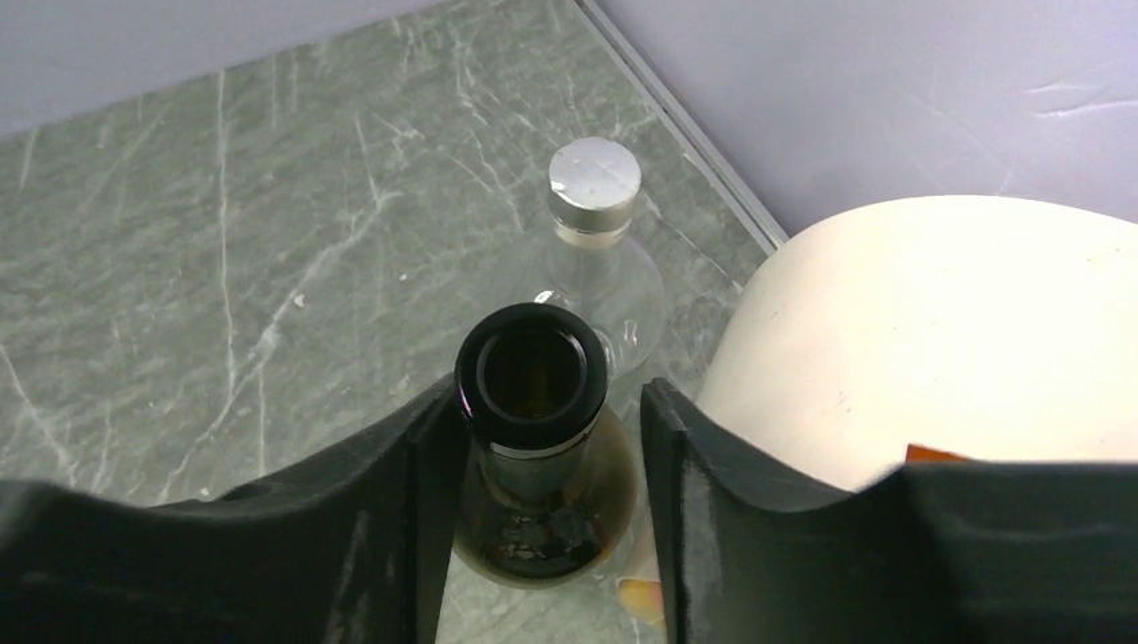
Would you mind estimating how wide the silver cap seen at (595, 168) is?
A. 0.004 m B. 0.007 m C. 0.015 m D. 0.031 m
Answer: D.
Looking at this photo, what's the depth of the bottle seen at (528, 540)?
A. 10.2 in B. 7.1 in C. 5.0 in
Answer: B.
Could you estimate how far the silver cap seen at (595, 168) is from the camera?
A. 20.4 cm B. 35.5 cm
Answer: A.
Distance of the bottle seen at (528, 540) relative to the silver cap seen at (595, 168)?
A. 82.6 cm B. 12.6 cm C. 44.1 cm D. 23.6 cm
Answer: B.
